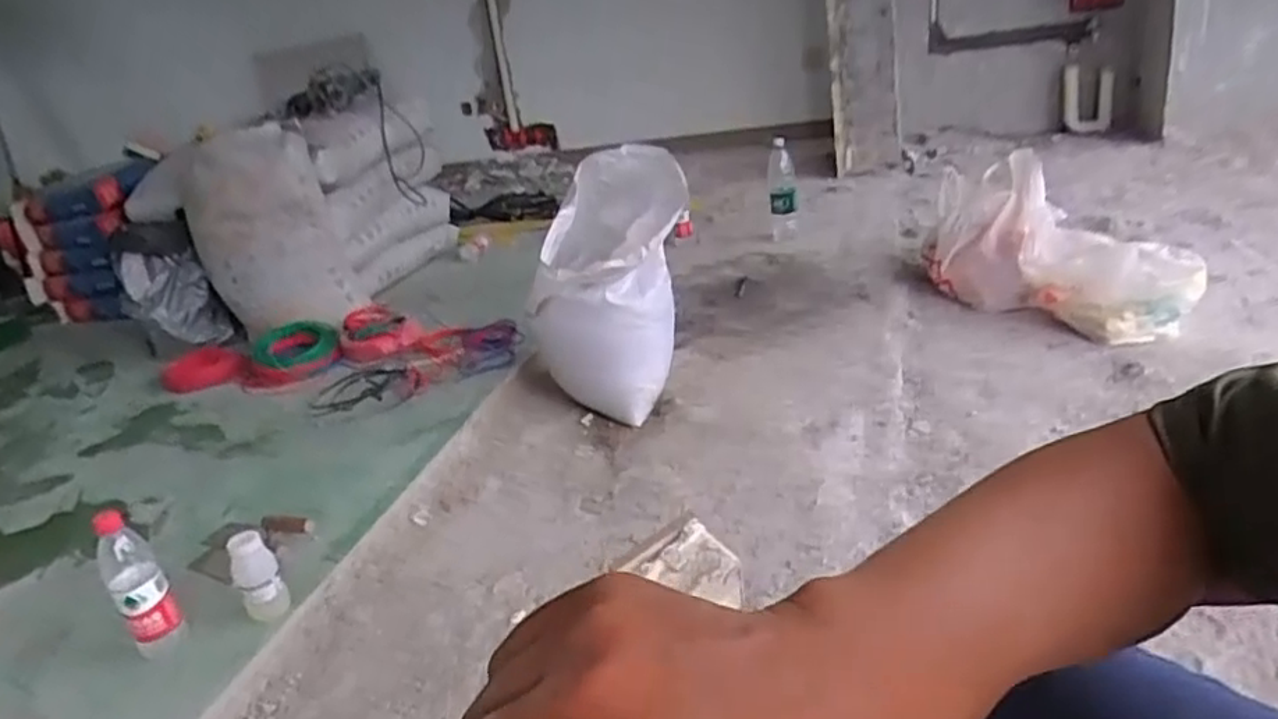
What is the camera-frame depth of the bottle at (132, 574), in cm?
114.6
